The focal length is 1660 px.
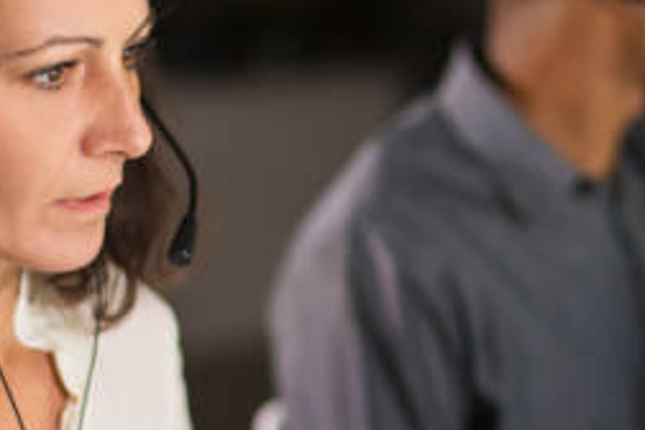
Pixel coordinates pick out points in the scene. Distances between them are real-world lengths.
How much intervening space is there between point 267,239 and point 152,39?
4732mm

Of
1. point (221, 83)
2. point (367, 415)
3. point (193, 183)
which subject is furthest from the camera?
point (221, 83)

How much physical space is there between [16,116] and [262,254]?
4.83 meters

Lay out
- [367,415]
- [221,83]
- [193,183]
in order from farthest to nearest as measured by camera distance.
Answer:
[221,83], [367,415], [193,183]

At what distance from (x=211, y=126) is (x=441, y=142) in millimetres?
3884

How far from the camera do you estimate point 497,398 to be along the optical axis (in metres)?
1.74

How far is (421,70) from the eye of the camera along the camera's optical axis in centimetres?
637

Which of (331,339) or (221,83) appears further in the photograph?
(221,83)

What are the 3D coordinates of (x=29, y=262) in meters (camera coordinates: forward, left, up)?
(1.14, 0.20, -0.03)

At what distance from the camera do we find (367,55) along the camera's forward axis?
6347 mm

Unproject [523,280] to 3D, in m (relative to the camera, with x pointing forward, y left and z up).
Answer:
(1.81, -0.22, -0.07)

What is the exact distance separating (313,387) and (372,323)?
3.6 inches

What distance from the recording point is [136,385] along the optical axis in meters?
1.33

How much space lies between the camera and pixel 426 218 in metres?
1.78

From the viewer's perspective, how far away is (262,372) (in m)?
5.51

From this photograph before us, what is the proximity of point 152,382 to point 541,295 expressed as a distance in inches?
23.7

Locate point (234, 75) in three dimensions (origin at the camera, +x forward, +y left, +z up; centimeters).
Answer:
(594, 31, 50)

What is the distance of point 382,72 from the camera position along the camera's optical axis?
20.6ft

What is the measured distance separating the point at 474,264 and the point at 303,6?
458 cm

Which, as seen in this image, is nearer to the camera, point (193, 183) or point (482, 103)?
point (193, 183)

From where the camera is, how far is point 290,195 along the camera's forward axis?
598 centimetres

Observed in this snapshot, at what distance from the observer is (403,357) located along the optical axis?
5.59 feet

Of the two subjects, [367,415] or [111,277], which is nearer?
[111,277]
